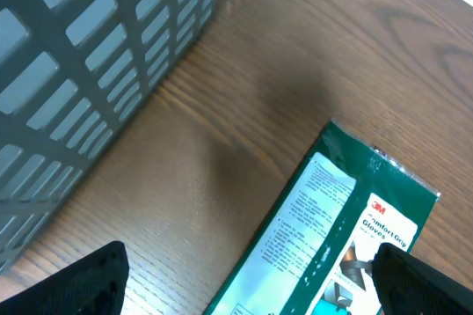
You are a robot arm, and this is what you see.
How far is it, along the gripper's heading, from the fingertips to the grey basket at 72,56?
It's 0.054 metres.
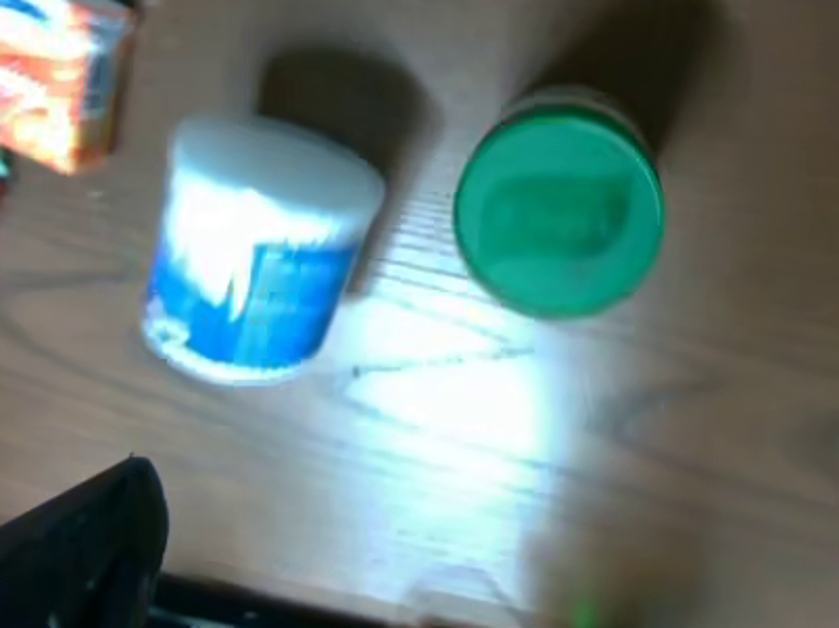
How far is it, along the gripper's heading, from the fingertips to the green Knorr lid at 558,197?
It's 0.124 metres.
